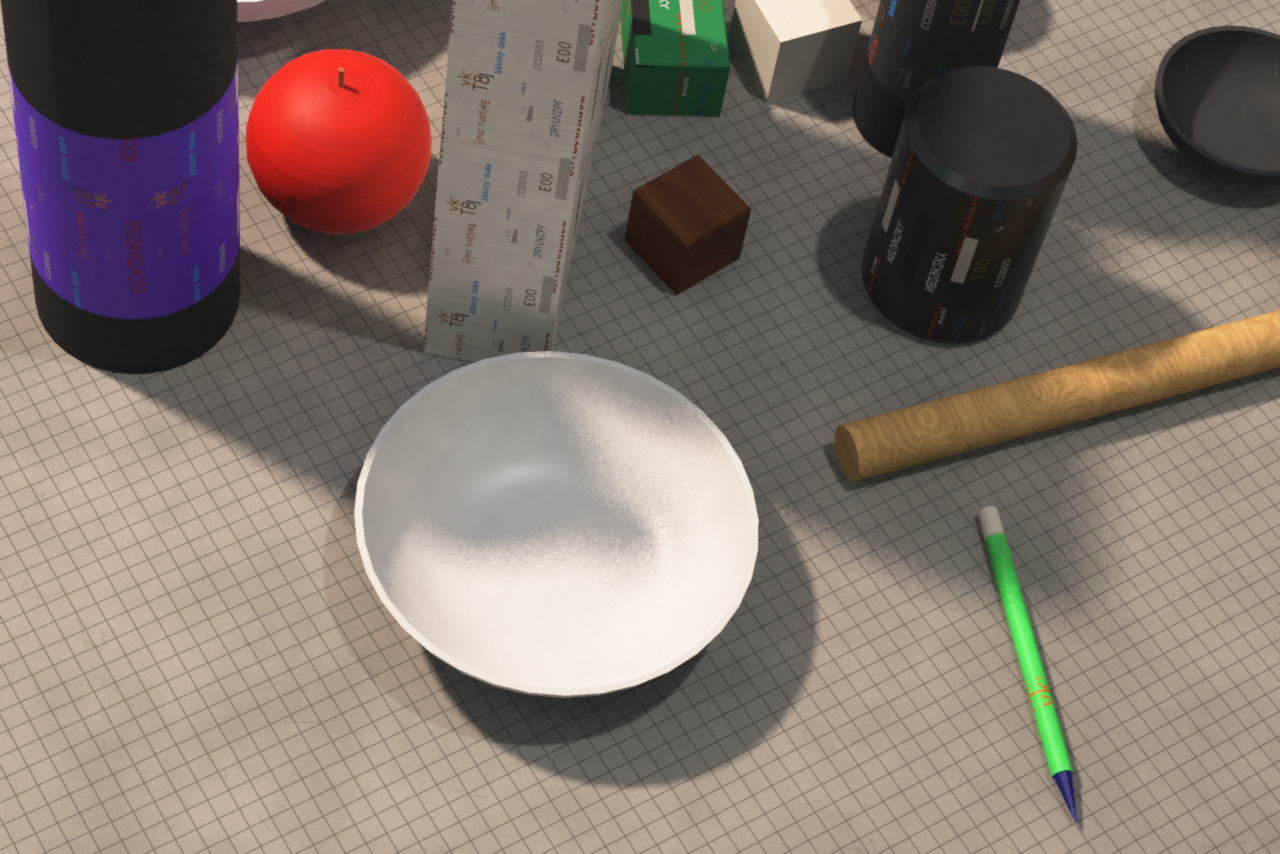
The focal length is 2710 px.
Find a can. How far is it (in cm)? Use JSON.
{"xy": [967, 203], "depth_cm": 112.9}
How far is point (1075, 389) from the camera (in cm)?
117.7
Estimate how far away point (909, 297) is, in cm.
119.1
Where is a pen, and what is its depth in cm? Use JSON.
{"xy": [1028, 654], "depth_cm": 111.7}
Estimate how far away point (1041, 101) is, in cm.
115.3
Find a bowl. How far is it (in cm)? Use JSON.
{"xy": [1224, 102], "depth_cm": 131.0}
